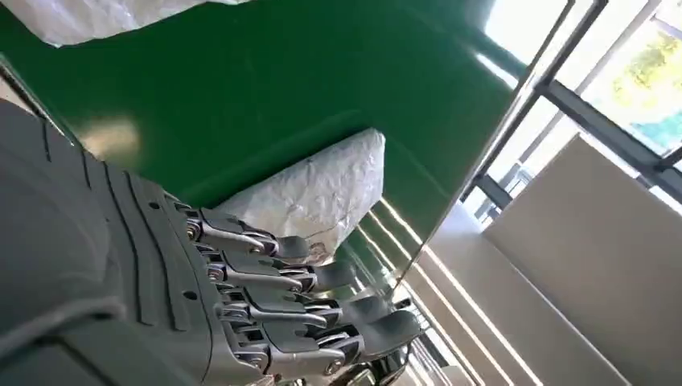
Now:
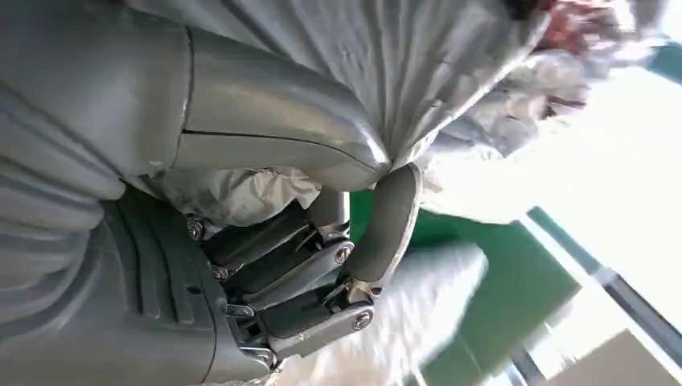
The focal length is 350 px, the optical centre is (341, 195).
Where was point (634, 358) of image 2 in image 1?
[585, 160]
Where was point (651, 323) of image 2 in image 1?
[599, 127]
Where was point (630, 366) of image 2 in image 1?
[581, 168]
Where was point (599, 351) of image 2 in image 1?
[556, 163]
